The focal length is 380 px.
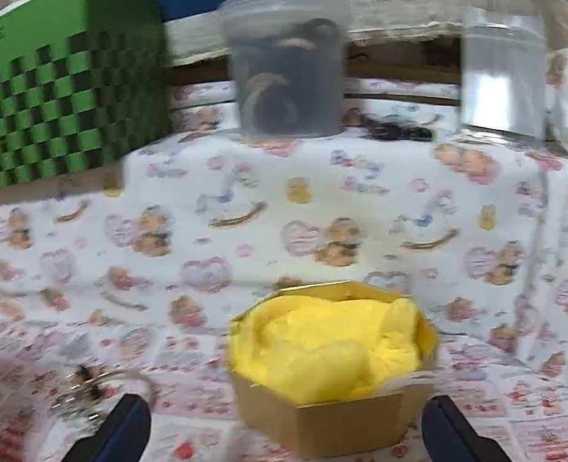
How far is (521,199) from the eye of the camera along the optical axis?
22.9cm

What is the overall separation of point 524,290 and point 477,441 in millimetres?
223

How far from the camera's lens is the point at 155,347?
0.860ft

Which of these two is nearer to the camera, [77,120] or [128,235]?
[77,120]

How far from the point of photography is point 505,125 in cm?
25.9

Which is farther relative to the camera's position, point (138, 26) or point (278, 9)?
point (138, 26)

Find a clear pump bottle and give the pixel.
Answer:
[502, 34]

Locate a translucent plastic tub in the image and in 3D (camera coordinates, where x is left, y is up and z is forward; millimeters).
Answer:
[287,65], at (-2, 111, 234)

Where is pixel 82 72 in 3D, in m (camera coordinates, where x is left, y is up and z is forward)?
(0.124, 0.105, 0.198)

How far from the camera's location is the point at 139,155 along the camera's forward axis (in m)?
0.25

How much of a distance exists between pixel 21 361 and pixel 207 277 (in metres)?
0.18

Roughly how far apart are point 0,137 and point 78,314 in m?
0.17

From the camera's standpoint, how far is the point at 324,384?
6.46 inches

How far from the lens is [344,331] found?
0.807 feet

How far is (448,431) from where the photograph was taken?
8.1cm

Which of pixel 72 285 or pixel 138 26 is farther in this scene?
pixel 72 285

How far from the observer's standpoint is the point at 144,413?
0.311 ft

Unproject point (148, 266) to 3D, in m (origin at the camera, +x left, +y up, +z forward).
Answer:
(0.101, -0.024, 0.268)

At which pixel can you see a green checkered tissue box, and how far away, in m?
(50, 90), 0.201 m

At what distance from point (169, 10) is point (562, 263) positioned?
39.6 cm
